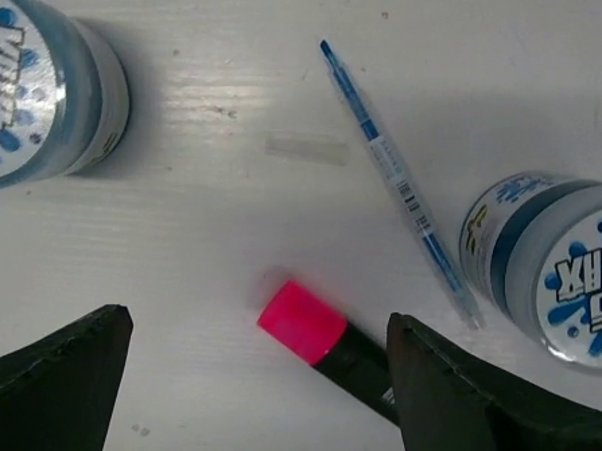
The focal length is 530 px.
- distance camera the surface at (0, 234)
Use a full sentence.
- The z-distance from the camera to the surface at (0, 234) is 9.2 inches.
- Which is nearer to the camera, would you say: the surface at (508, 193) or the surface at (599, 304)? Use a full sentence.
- Of the surface at (599, 304) and the surface at (508, 193), the one nearer the lens is the surface at (599, 304).
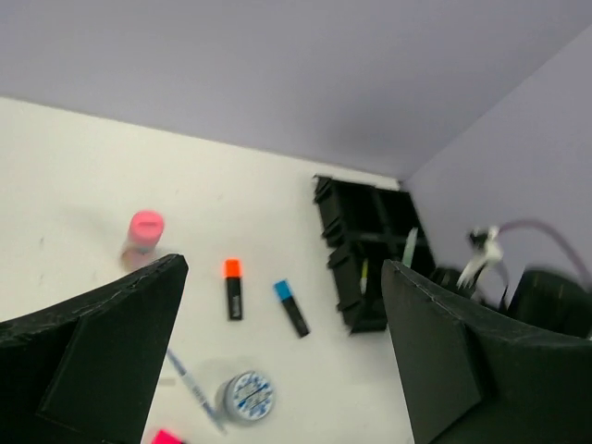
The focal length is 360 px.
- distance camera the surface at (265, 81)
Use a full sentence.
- The z-distance from the camera to the surface at (265, 81) is 26.3 inches.
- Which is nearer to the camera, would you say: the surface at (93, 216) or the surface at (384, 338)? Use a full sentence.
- Of the surface at (384, 338) and the surface at (93, 216), the one nearer the lens is the surface at (93, 216).
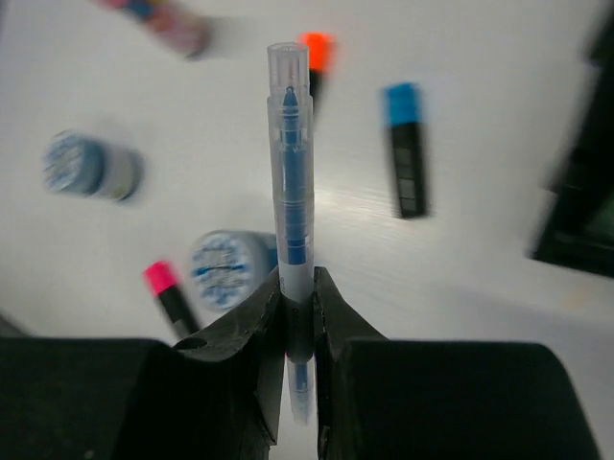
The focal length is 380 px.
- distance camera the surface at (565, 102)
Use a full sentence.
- The z-distance from the camera to the surface at (565, 102) is 10.1 inches.
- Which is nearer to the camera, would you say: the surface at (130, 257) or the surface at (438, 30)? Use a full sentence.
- Of the surface at (438, 30) and the surface at (130, 257), the one nearer the lens is the surface at (438, 30).
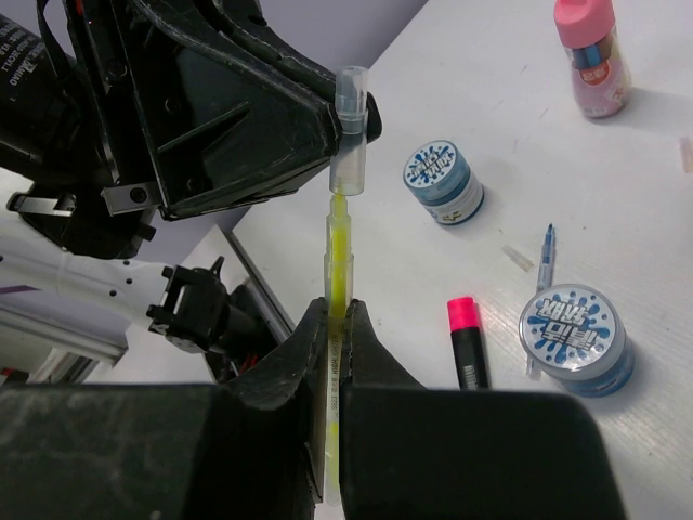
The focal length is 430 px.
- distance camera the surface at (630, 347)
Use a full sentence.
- The z-distance from the camera to the surface at (630, 347) is 12.0 inches.
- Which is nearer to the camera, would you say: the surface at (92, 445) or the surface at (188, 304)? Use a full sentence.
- Of the surface at (188, 304) and the surface at (92, 445), the one nearer the lens is the surface at (92, 445).
